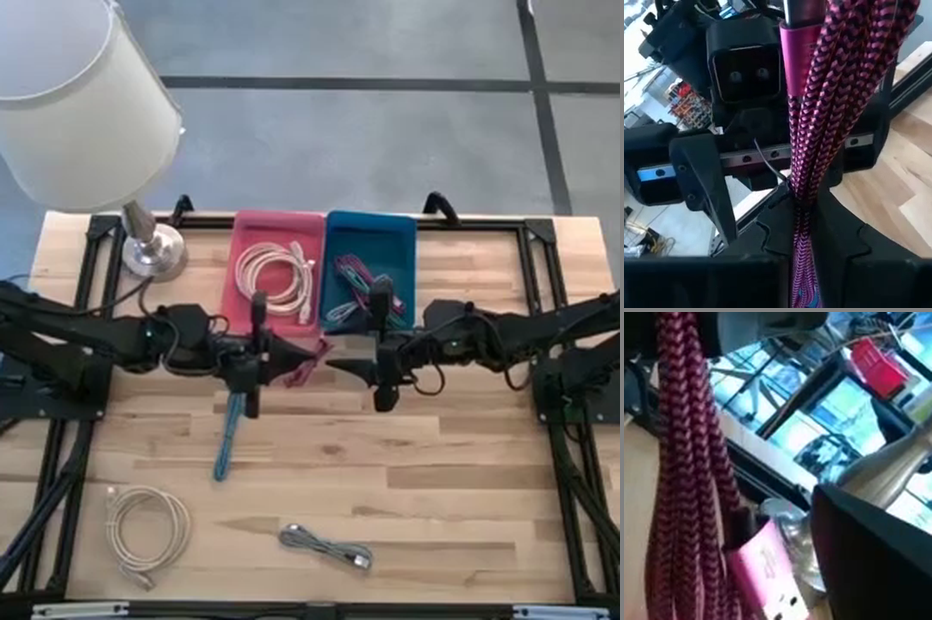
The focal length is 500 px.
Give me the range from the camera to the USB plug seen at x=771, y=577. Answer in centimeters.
About 12.3 centimeters.
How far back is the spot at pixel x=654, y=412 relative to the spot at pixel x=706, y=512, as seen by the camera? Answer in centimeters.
About 47.2 centimeters.
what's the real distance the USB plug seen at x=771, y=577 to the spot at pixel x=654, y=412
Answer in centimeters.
About 49.2 centimeters.
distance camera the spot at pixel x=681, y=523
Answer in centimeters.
About 11.1 centimeters.
